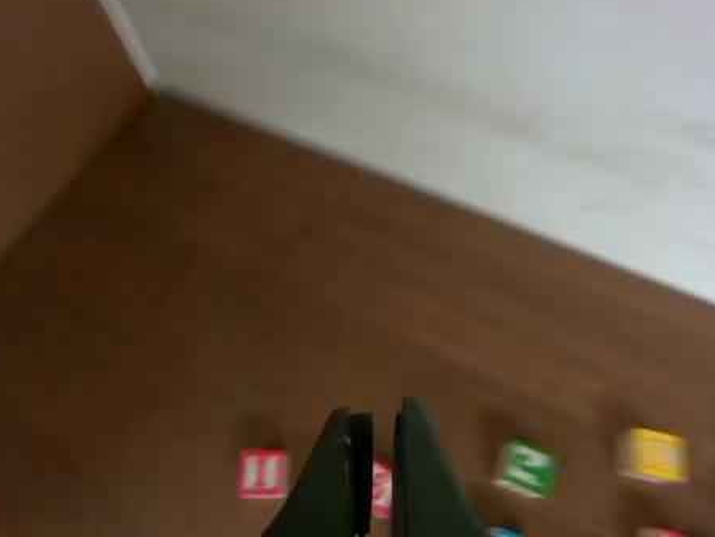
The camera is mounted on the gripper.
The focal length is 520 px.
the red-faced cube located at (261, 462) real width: 0.033 m.
